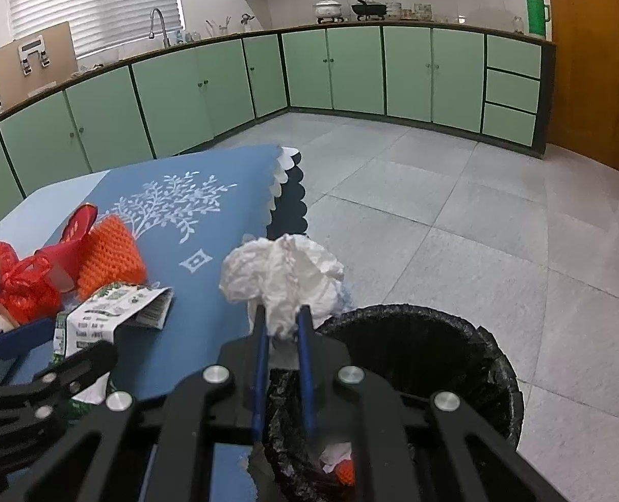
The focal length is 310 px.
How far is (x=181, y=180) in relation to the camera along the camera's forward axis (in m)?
0.412

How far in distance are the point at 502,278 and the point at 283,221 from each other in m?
0.748

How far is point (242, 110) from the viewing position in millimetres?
2183

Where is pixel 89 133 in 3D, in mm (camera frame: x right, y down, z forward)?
(-1222, -660, 1341)

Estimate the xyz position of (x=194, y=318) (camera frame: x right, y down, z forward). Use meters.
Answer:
(-0.083, 0.050, 0.212)

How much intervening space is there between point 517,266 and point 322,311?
1063 millimetres

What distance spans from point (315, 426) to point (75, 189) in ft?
1.958

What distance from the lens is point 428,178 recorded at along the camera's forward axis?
1.416 m

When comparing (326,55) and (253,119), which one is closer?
(326,55)

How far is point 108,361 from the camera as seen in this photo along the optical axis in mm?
131

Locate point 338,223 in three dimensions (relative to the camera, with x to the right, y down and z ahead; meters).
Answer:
(0.111, -0.106, 1.189)

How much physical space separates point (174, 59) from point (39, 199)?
1602 mm

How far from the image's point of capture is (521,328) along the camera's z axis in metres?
0.719

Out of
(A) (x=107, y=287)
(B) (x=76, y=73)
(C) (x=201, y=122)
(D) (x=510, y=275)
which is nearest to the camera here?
(A) (x=107, y=287)

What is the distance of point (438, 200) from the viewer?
1.258m

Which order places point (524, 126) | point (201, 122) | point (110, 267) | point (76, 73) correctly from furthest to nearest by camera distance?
point (201, 122) → point (524, 126) → point (76, 73) → point (110, 267)

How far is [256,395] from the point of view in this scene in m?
0.074

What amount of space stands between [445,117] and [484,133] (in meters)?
0.291

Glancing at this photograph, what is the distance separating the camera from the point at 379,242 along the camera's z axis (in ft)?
3.528

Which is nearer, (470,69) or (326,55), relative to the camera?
(470,69)

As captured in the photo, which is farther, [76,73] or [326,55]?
[326,55]

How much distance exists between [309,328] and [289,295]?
0.049 ft

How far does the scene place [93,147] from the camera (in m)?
1.394
